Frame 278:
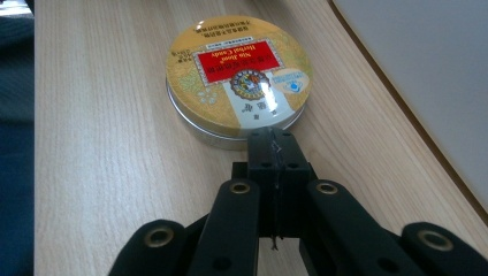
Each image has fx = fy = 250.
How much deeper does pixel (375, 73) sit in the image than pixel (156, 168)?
0.043 m
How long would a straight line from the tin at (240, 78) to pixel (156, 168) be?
0.056 m
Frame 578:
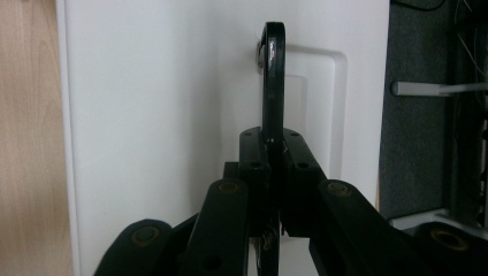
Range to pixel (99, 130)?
0.167 m
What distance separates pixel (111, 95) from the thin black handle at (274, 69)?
0.128 m
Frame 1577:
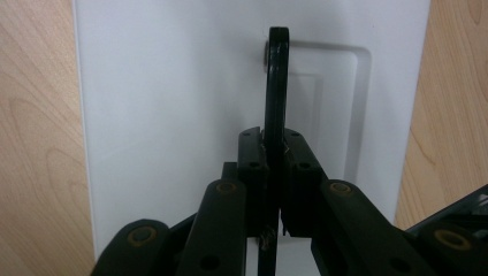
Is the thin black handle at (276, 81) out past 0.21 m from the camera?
no
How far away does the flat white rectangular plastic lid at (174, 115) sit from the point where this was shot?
0.145 m
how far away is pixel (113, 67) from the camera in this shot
0.133 m
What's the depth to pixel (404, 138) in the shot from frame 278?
0.139 m
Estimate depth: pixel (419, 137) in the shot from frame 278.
0.140 m
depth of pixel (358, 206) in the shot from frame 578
0.064 m
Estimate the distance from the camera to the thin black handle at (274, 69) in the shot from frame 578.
0.088 m
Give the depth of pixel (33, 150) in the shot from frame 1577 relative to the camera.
0.133 m
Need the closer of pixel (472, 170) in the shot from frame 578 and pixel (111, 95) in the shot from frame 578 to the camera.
pixel (111, 95) in the shot from frame 578
